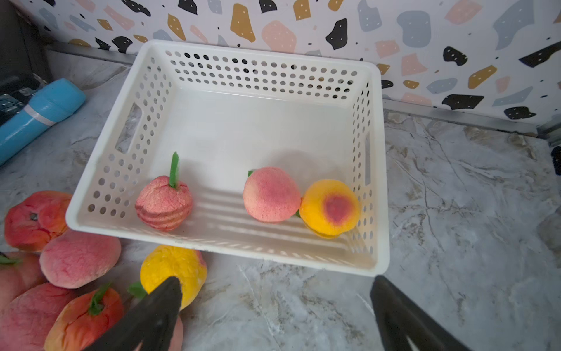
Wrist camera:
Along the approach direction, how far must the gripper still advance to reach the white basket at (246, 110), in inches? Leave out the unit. 11.3
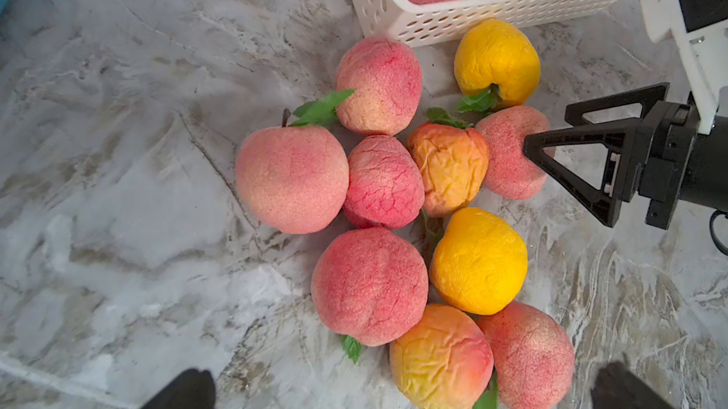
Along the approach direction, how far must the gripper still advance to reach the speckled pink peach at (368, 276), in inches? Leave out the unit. 4.7
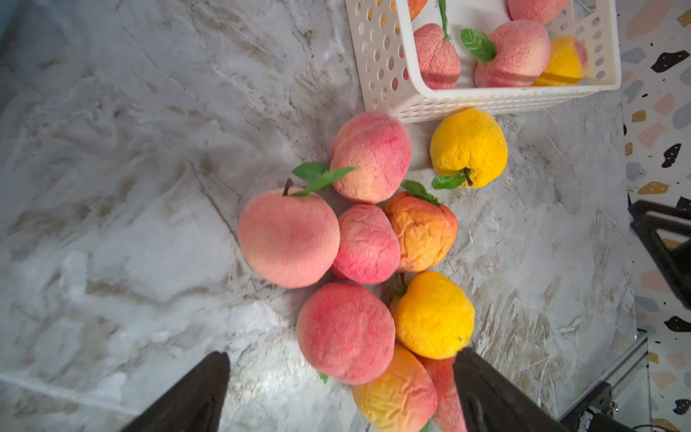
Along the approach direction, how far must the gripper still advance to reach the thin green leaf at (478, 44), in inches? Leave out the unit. 10.6
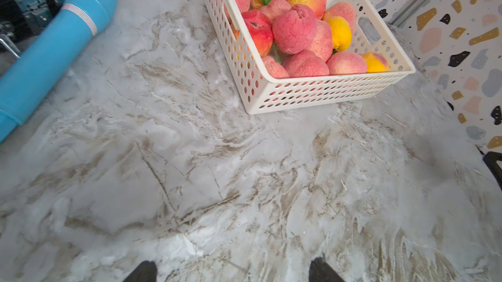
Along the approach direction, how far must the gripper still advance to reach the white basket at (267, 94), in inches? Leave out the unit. 8.1
